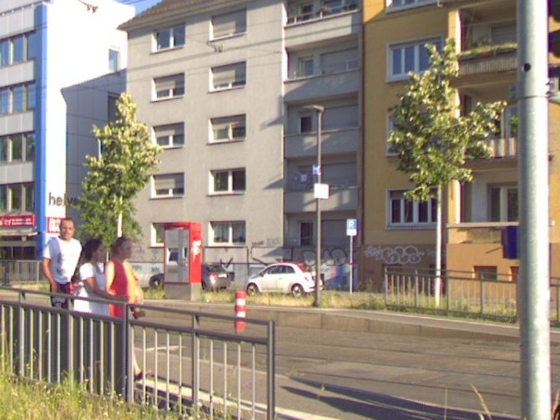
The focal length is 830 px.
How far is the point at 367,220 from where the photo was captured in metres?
40.4

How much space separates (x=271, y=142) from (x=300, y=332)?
27.8 m

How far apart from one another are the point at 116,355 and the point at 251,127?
37.6 m

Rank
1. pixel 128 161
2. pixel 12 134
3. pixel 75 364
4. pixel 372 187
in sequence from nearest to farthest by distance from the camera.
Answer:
pixel 75 364, pixel 128 161, pixel 372 187, pixel 12 134

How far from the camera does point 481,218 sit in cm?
3762

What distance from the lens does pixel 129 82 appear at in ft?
160

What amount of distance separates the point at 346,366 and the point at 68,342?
4.86 metres

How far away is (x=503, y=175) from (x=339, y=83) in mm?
9091

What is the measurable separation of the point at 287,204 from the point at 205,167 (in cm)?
559

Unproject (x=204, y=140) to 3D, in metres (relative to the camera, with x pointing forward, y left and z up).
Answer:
(45.76, 4.19, 3.67)

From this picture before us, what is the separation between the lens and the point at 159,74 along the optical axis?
1881 inches

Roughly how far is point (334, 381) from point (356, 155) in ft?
105

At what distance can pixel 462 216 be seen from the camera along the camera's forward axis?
125 feet

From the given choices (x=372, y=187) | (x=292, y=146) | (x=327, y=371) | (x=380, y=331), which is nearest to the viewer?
(x=327, y=371)

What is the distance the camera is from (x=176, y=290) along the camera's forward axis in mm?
21576

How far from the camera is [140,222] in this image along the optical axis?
48.1 m

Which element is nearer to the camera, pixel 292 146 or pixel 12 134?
pixel 292 146

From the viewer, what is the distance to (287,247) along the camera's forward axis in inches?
1727

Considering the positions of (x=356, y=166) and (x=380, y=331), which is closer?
(x=380, y=331)

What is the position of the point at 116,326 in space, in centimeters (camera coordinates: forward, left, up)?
(695, 139, -96)

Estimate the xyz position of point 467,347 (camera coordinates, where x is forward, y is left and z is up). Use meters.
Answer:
(14.05, -2.94, -2.16)

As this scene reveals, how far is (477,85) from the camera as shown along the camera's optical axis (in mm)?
35481

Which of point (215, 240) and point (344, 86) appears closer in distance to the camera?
point (344, 86)
